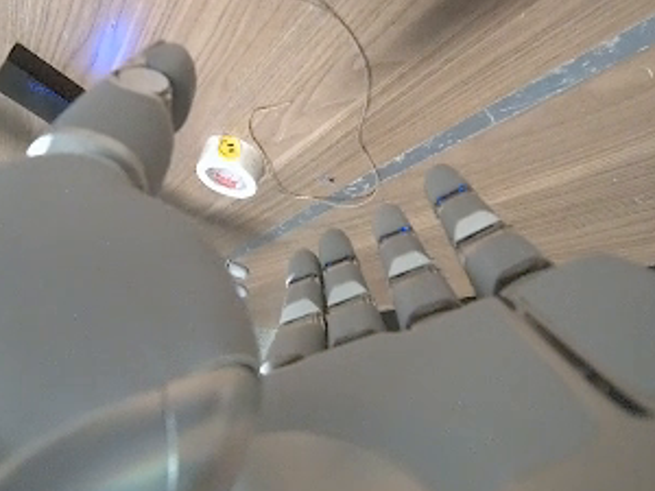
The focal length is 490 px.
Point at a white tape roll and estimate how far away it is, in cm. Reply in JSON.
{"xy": [230, 158], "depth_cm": 47.7}
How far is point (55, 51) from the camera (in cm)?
44.3
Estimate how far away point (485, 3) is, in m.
0.30
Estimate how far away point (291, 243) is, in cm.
66.9
